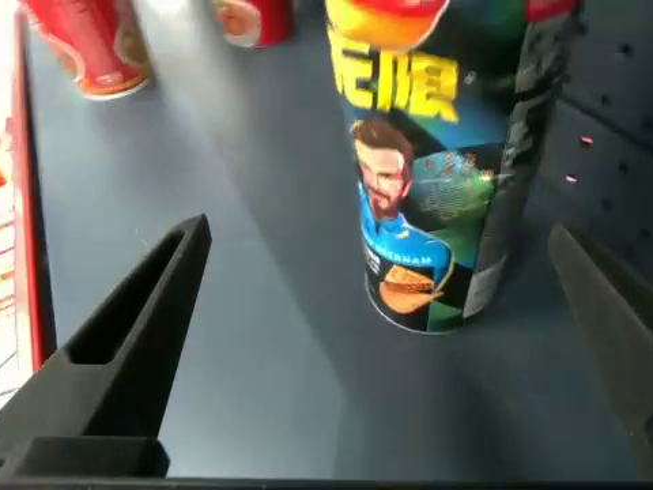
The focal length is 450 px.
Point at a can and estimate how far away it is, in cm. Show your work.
Position in the image: (89, 27)
Edges: (55, 54), (138, 28)
Size in the image = sqrt((138 - 55)**2 + (54 - 28)**2) = 87 px
Real size ~ 6.7 cm
Depth = focal length * real size / size in the image = 450 * 6.7 / 87 = 34.7 cm
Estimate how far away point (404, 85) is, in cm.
12.3
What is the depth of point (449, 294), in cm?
19.8
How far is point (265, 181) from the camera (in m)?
0.320
